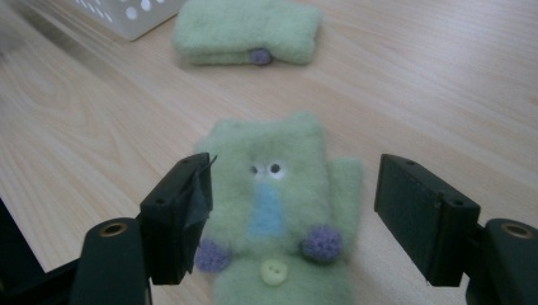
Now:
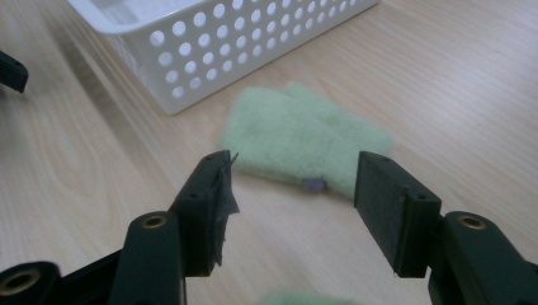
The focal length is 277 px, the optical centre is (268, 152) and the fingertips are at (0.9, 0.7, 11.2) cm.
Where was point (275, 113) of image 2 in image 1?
[218, 8]
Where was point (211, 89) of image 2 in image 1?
[163, 14]
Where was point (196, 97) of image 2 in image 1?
[151, 23]
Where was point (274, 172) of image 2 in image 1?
[223, 51]
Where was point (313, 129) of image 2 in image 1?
[251, 12]
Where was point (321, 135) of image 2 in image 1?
[258, 15]
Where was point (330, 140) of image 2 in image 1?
[267, 17]
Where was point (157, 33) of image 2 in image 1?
out of view
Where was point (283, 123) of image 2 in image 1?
[226, 14]
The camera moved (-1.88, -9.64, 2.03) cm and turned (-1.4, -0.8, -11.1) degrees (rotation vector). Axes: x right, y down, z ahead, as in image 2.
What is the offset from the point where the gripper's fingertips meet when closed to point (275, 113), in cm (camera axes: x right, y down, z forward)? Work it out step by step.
Same point in image 1: (218, 8)
Lens distortion: small
Corrected for the turn = (218, 8) rotated by (1.4, 0.8, 11.1) degrees = (251, -7)
Parallax in y = -7 - 113 = -120 px
Pixels from centre = -7 - 152 = -159 px
Depth = (focal length * move down - pixels from centre * move ahead) / parallax = (277 * (-9.64) - (-159) * 2.03) / (-120) = (-2670.28 - (-322.77)) / (-120) = -2347.51 / (-120) = 19.6 cm
Right of the camera = (x - centre x) * depth / focal length = (275 - 268) * 19.6 / 277 = 0.5 cm
Down from the camera = (y - centre y) * depth / focal length = (113 - 152) * 19.6 / 277 = -2.8 cm
Offset = (right, down, depth) - fingertips = (0.5, -2.8, 19.6) - (0.9, 0.7, 11.2) = (-0.4, -3.5, 8.4) cm
Between the fingers? no
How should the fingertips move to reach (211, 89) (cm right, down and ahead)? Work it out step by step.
Same point in image 1: (163, 14)
Lens distortion: small
Corrected for the turn = (163, 14) rotated by (1.4, 0.8, 11.1) degrees = (195, -11)
Parallax in y = -11 - 89 = -100 px
Pixels from centre = -11 - 152 = -163 px
Depth = (focal length * move down - pixels from centre * move ahead) / parallax = (277 * (-9.64) - (-163) * 2.03) / (-100) = (-2670.28 - (-330.89)) / (-100) = -2339.39 / (-100) = 23.4 cm
Right of the camera = (x - centre x) * depth / focal length = (211 - 268) * 23.4 / 277 = -4.8 cm
Down from the camera = (y - centre y) * depth / focal length = (89 - 152) * 23.4 / 277 = -5.3 cm
Offset = (right, down, depth) - fingertips = (-4.8, -5.3, 23.4) - (0.9, 0.7, 11.2) = (-5.7, -6.0, 12.2) cm
Between the fingers? no
